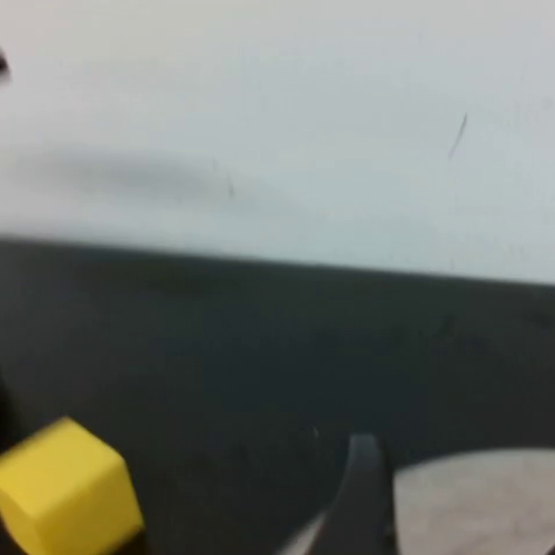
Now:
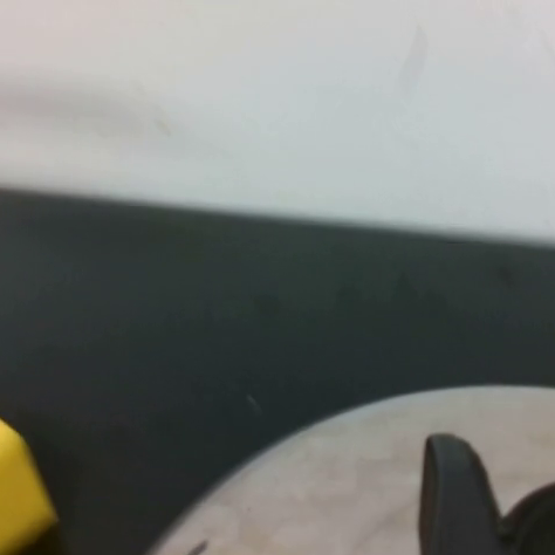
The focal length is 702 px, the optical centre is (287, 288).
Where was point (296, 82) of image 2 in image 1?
[330, 118]
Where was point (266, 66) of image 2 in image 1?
[302, 104]
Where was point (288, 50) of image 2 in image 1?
[322, 90]
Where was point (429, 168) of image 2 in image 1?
[455, 192]
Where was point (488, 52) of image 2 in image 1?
[507, 86]
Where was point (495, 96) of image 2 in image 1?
[515, 126]
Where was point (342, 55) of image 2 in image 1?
[372, 93]
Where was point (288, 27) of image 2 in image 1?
[322, 69]
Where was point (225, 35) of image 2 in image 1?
[264, 78]
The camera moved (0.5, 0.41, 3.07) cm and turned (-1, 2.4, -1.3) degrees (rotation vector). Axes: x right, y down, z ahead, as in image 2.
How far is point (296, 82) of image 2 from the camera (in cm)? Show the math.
In image 1: (330, 118)
Lens distortion: small
Corrected for the turn = (330, 118) rotated by (1, -2.4, 1.3) degrees = (305, 106)
Disparity in y = 106 - 82 = 24 px
Pixels from centre = 106 - 288 = -182 px
Depth = (focal length * move down - pixels from centre * move ahead) / disparity = (702 * 0.41 - (-182) * 3.07) / 24 = (287.82 - (-558.74)) / 24 = 846.56 / 24 = 35.3 cm
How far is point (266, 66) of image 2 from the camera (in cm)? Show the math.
In image 1: (302, 104)
Lens distortion: small
Corrected for the turn = (302, 104) rotated by (1, -2.4, 1.3) degrees = (277, 91)
Disparity in y = 91 - 66 = 25 px
Pixels from centre = 91 - 288 = -197 px
Depth = (focal length * move down - pixels from centre * move ahead) / disparity = (702 * 0.41 - (-197) * 3.07) / 25 = (287.82 - (-604.79)) / 25 = 892.61 / 25 = 35.7 cm
